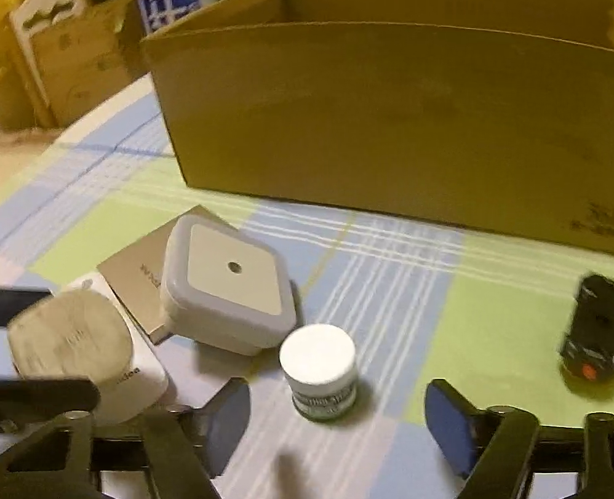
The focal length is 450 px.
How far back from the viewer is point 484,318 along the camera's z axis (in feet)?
0.734

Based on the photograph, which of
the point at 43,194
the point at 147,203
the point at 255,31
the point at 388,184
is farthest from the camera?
the point at 43,194

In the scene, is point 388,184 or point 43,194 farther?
point 43,194

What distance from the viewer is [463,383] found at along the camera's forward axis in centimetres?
19.7

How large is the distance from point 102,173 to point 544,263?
385 millimetres

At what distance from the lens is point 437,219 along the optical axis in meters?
0.285

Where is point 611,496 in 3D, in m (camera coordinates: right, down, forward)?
(0.045, 0.036, 0.050)

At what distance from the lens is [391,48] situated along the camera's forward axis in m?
0.220

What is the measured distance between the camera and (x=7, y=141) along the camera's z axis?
1359mm

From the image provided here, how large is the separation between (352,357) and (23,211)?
14.53 inches

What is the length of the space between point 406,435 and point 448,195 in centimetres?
14.9

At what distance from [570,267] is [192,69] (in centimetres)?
26.6

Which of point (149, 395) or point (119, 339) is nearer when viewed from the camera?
point (119, 339)

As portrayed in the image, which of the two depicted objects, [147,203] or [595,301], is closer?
[595,301]

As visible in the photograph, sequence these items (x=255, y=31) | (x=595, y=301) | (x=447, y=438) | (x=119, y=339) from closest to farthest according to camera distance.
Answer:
(x=447, y=438)
(x=119, y=339)
(x=595, y=301)
(x=255, y=31)

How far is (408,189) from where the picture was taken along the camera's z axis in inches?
10.94

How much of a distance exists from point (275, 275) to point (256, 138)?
108 millimetres

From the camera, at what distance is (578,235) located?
24.5cm

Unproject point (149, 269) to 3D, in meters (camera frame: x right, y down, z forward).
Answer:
(-0.099, 0.011, 0.277)

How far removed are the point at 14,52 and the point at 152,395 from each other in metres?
1.497

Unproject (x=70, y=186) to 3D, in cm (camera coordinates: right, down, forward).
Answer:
(-23.0, -6.3, 40.4)

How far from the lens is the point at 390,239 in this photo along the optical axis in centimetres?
28.3

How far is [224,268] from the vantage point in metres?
0.217
